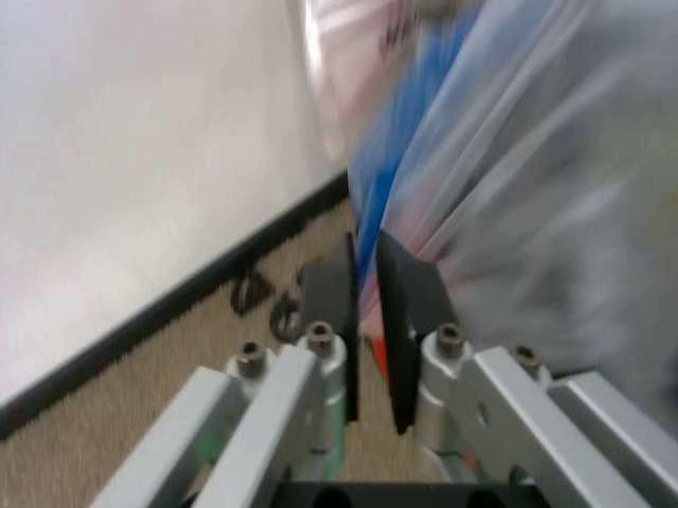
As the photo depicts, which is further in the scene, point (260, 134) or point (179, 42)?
point (260, 134)

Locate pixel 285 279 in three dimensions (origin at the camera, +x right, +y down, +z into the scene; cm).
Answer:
(-8.3, 2.8, 55.3)

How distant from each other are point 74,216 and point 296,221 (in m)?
0.276

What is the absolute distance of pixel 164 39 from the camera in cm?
27.8

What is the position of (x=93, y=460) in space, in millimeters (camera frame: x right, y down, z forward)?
(-330, 207, 460)

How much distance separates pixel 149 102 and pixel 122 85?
24 millimetres

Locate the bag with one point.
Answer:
(509,159)

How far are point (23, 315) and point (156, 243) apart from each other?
0.135 m

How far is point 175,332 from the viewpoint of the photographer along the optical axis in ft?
1.723

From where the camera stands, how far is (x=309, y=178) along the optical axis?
19.32 inches

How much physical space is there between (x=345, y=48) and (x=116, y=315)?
1.190 feet

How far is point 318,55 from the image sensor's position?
0.295 meters

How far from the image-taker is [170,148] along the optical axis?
13.24 inches

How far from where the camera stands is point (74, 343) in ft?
1.341

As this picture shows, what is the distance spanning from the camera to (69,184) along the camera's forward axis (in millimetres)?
301

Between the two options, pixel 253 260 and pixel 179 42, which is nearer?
pixel 179 42

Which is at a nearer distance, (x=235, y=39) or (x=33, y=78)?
(x=33, y=78)

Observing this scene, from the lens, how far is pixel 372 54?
0.309m
